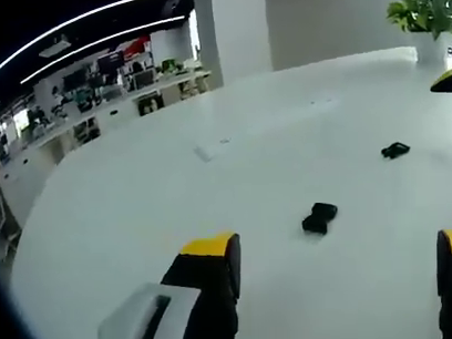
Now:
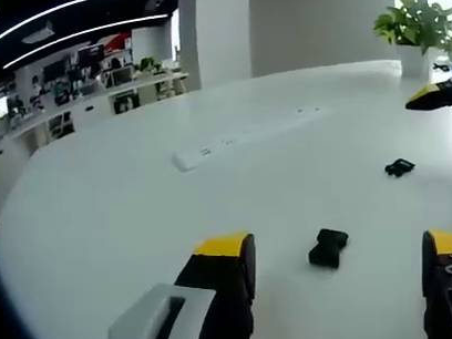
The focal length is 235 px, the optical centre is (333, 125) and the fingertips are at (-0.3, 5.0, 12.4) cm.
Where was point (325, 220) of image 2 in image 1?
[322, 196]
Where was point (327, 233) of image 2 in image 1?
[320, 206]
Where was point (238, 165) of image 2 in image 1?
[252, 152]
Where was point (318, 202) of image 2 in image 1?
[323, 184]
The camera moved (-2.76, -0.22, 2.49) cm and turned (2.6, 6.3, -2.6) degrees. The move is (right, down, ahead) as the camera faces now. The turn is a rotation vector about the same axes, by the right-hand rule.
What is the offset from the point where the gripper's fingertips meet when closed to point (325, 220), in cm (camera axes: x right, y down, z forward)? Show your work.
In image 1: (322, 196)
Lens distortion: small
With the camera's turn undone = (322, 196) rotated by (-2.6, -6.3, 2.6) degrees = (292, 208)
Disparity in x = 292 − 325 = -33 px
Pixels from centre = 292 − 333 = -41 px
Depth = (focal length × move right − pixels from centre × move ahead) / disparity = (235 × (-2.76) − (-41) × 2.49) / (-33) = (-648.6 − (-102.09)) / (-33) = -546.51 / (-33) = 16.6 cm
Right of the camera ≈ -0.6 cm
Down from the camera ≈ 7.1 cm
From the fingertips = (right, down, depth) − fingertips = (-0.6, 7.1, 16.6) − (-0.3, 5.0, 12.4) = (-0.3, 2.1, 4.2) cm
Between the fingers? no
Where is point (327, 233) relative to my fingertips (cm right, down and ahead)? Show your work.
In image 1: (320, 206)
Lens distortion: small
With the camera's turn undone = (320, 206) rotated by (-2.6, -6.3, 2.6) degrees = (289, 218)
Disparity in x = 289 − 327 = -38 px
Pixels from centre = 289 − 333 = -44 px
Depth = (focal length × move right − pixels from centre × move ahead) / disparity = (235 × (-2.76) − (-44) × 2.49) / (-38) = (-648.6 − (-109.56)) / (-38) = -539.04 / (-38) = 14.2 cm
Right of the camera ≈ -0.4 cm
Down from the camera ≈ 7.0 cm
From the fingertips = (right, down, depth) − fingertips = (-0.4, 7.0, 14.2) − (-0.3, 5.0, 12.4) = (-0.1, 2.0, 1.8) cm
Between the fingers? no
